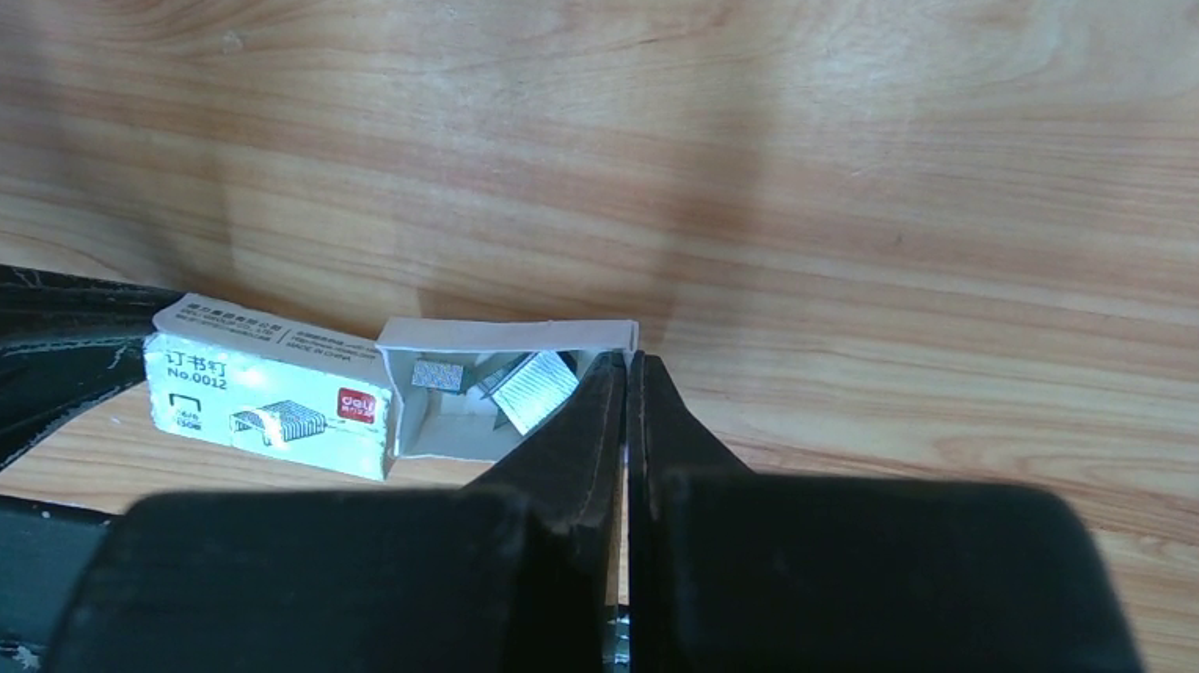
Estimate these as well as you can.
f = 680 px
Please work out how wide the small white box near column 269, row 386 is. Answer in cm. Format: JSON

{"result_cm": 3.2}

